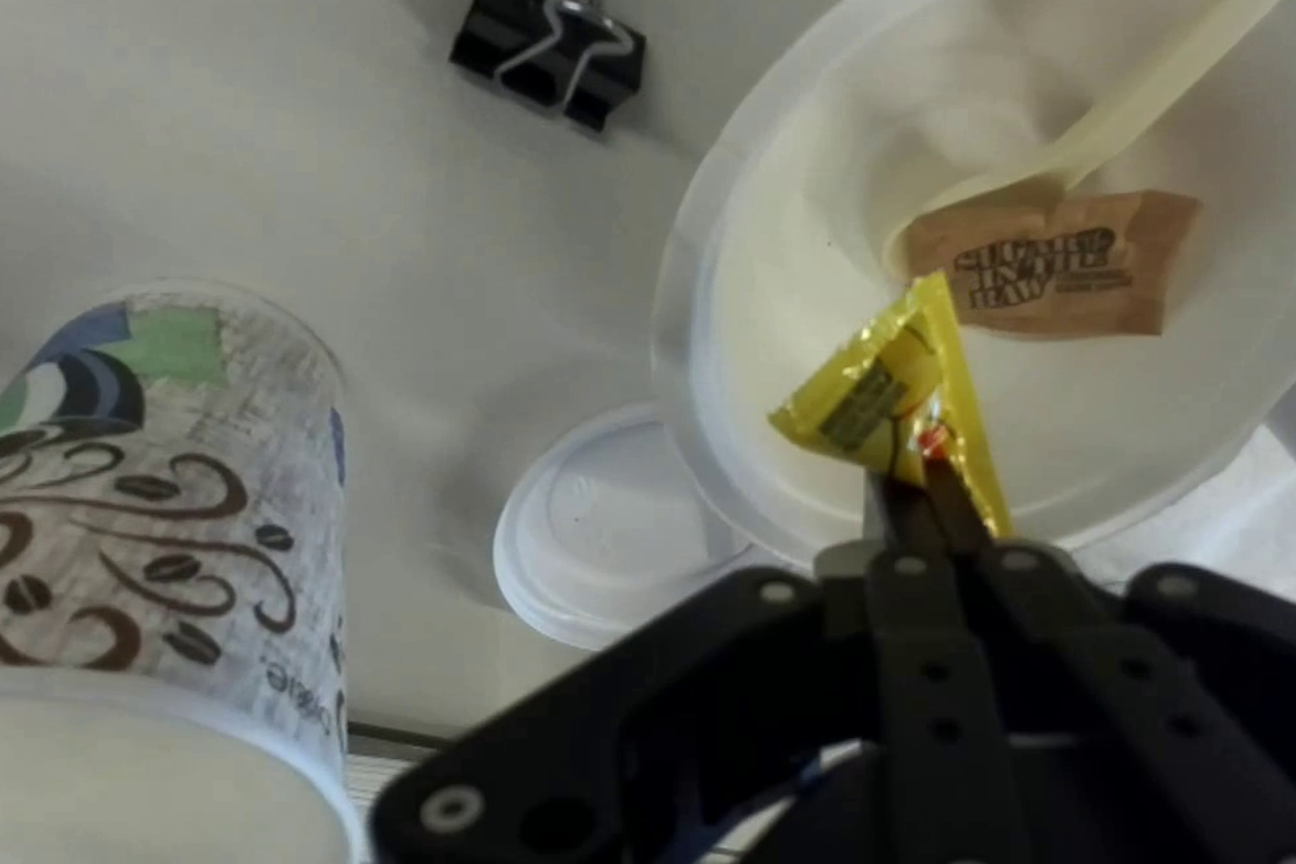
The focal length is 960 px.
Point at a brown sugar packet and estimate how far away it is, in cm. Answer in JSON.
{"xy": [1065, 268], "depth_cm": 22.5}
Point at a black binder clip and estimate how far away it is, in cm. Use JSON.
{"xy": [546, 59], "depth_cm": 18.5}
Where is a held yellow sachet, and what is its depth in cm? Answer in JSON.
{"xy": [874, 399], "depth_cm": 15.5}
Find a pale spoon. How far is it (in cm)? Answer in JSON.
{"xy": [1190, 71], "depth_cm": 16.6}
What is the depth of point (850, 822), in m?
0.09
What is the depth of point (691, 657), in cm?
10.6
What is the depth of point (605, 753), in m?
0.09
